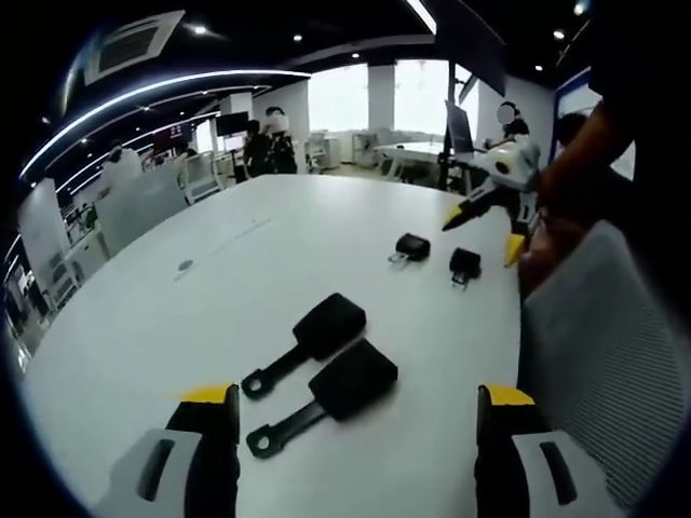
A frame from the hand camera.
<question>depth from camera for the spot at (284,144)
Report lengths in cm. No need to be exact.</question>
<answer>260 cm</answer>
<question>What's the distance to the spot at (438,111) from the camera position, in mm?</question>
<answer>3181 mm</answer>
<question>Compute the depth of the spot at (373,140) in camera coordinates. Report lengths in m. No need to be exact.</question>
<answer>3.92 m</answer>
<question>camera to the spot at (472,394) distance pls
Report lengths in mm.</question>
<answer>188 mm</answer>
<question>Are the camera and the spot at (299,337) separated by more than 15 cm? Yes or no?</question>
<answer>yes</answer>
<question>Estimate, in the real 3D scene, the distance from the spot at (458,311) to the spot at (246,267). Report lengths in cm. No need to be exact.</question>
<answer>35 cm</answer>
